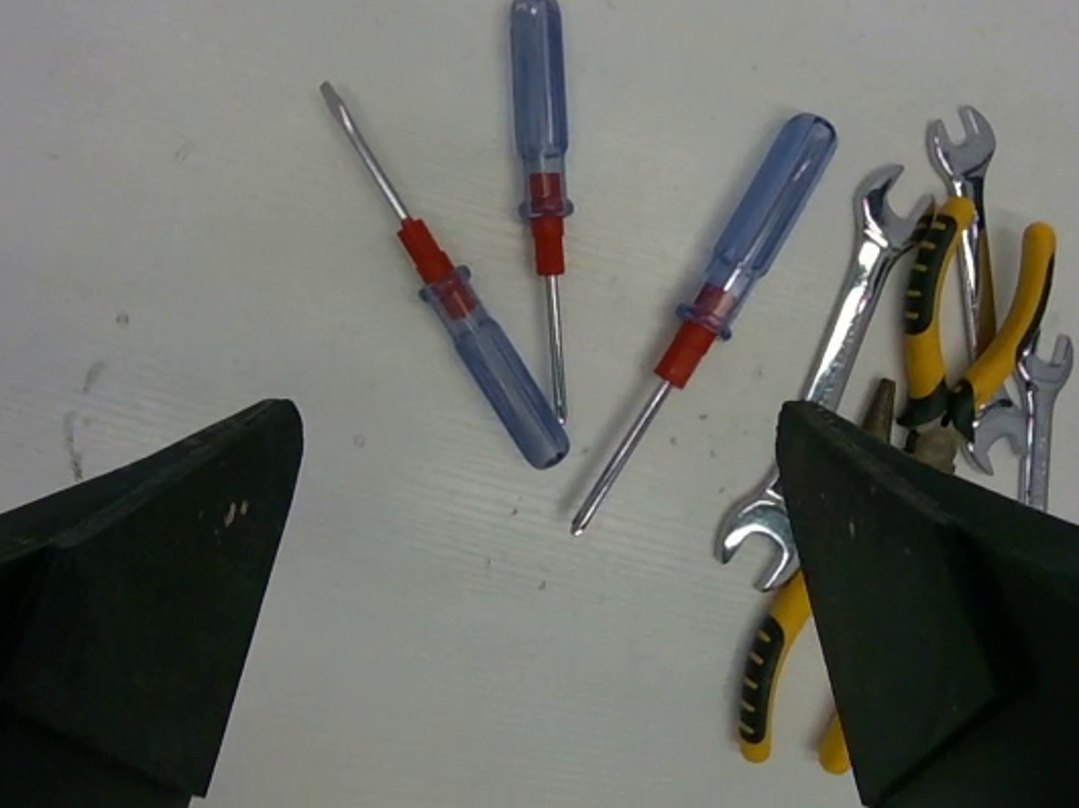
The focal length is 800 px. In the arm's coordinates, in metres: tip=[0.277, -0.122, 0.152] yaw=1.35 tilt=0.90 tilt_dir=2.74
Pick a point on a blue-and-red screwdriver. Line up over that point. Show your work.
Blue-and-red screwdriver: pixel (536, 15)
Where the gripper would land: (467, 372)
Offset right in the picture ≈ 0.024 m
Offset up in the picture ≈ 0.128 m
Picture right, in the arm's axes = (cos(yaw), sin(yaw)) = (cos(1.35), sin(1.35)) = (0.219, 0.976)
Picture up, in the arm's axes = (-sin(yaw), cos(yaw)) = (-0.976, 0.219)
Move = offset right × picture right + offset up × picture up = 0.024 × (0.219, 0.976) + 0.128 × (-0.976, 0.219) = (-0.120, 0.051) m
Goal = tip + move = (0.277, -0.122) + (-0.120, 0.051) = (0.157, -0.071) m
Length of the move = √((-0.120)² + 0.051²) = 0.130 m
Lined up to begin with (within 0.02 m)? 0.130 ≥ 0.02, so no
